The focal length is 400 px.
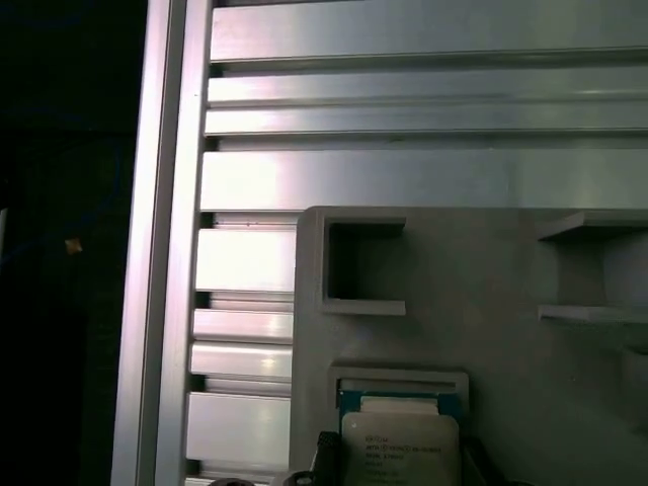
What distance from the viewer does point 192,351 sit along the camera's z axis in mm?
191

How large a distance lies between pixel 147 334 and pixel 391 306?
0.121 meters

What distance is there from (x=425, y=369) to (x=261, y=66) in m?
0.168

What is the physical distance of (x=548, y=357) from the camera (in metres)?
0.169

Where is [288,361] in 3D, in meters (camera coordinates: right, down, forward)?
(-0.017, 0.053, 0.186)

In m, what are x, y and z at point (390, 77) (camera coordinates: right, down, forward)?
(0.032, -0.084, 0.195)

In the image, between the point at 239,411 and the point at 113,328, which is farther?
the point at 113,328

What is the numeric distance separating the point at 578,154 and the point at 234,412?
0.652 ft

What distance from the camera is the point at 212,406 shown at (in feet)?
0.617

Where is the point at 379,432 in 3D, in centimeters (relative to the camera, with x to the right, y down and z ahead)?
(1.7, 5.7, 12.4)

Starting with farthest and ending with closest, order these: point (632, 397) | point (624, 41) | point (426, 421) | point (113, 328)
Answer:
1. point (113, 328)
2. point (624, 41)
3. point (632, 397)
4. point (426, 421)

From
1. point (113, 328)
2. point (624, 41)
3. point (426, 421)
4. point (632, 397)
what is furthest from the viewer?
point (113, 328)

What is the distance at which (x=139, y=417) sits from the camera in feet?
0.618

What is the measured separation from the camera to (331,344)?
17.8 cm

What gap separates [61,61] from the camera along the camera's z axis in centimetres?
117.8

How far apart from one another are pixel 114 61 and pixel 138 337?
49.16 inches

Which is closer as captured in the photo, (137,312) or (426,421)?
(426,421)

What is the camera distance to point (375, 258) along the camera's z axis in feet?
0.591

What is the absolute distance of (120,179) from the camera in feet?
3.656

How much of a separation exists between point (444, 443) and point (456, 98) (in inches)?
5.94

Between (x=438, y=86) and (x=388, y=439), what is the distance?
0.517 ft

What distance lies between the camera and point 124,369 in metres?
0.190

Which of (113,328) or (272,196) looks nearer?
(272,196)
